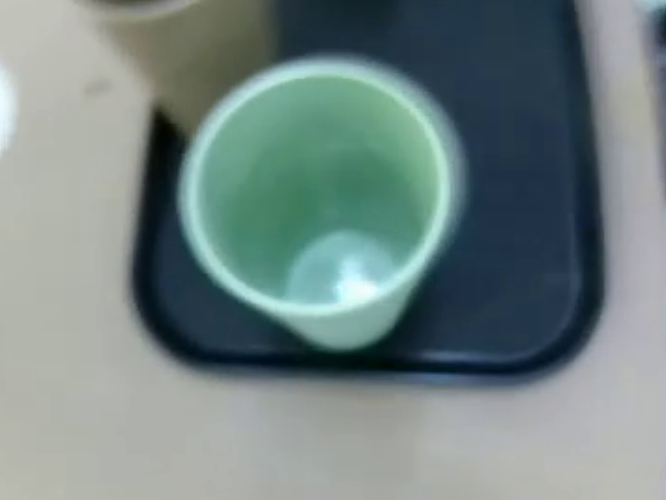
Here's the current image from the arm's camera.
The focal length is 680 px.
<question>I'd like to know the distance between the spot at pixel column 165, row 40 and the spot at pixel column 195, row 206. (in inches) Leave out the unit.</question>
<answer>3.6</answer>
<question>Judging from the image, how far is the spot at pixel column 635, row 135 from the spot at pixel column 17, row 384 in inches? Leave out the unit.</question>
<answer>15.9</answer>
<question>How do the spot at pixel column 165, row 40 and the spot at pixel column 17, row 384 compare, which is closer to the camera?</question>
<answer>spot at pixel column 165, row 40</answer>
